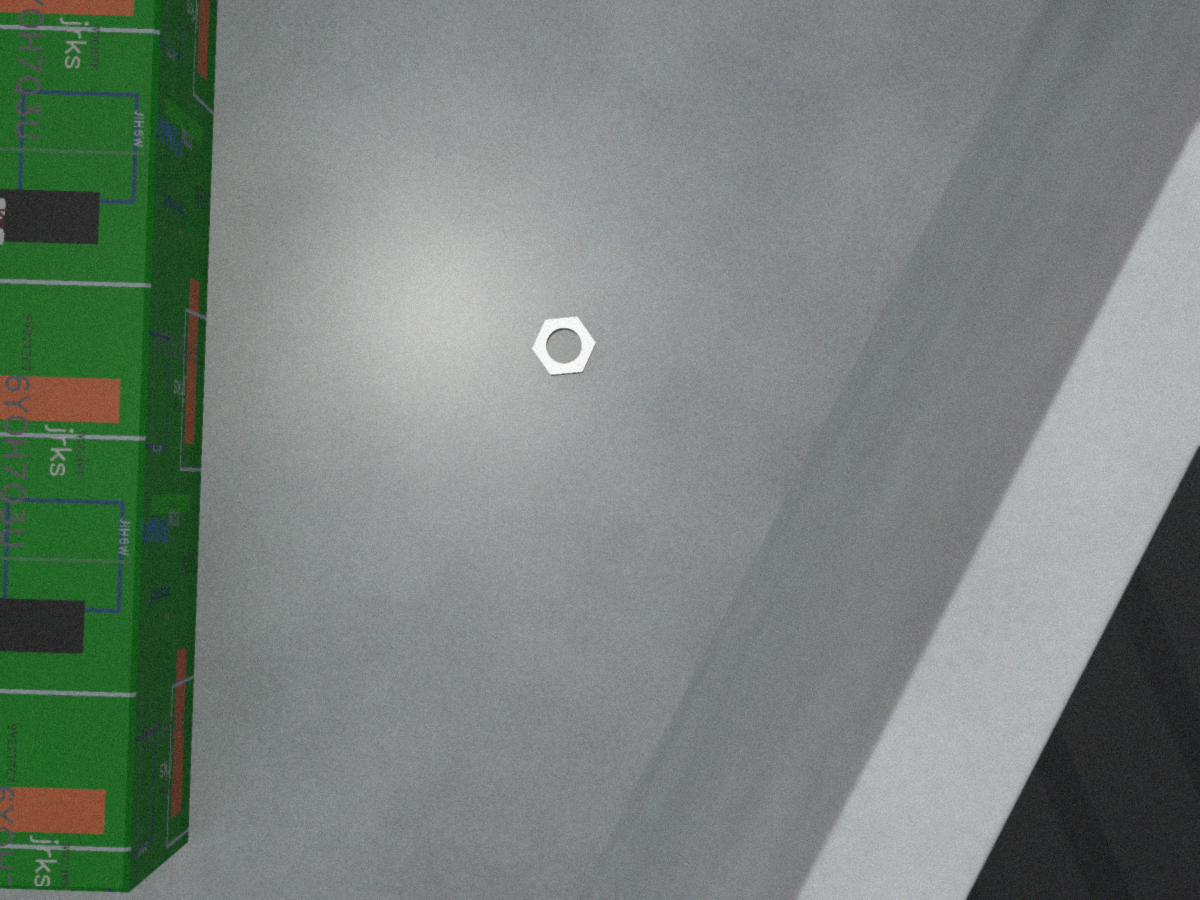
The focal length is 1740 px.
Question: What's the depth to the spot at pixel (x=676, y=259)? Tell me briefly.
Answer: The camera is 0.311 m from the spot at pixel (x=676, y=259).

Question: How far from the camera would you say the spot at pixel (x=3, y=15) is? Tell me briefly.
Answer: Looks like 0.272 m.

Question: Distance of the nut at (x=552, y=329) from the lens? Tell me briefly.
Answer: Maybe 0.306 m.

Question: The spot at pixel (x=316, y=97) is it farther from camera than the spot at pixel (x=969, y=753)? True or false?
Answer: true

Question: Camera distance of the spot at pixel (x=60, y=503)? Tell me briefly.
Answer: It's about 0.270 m away.

Question: Depth to the spot at pixel (x=1004, y=85), please. Tell me briefly.
Answer: The camera is 0.303 m from the spot at pixel (x=1004, y=85).

Question: Let me know the depth of the spot at pixel (x=482, y=349). Tell me briefly.
Answer: Roughly 0.311 m from the viewpoint.

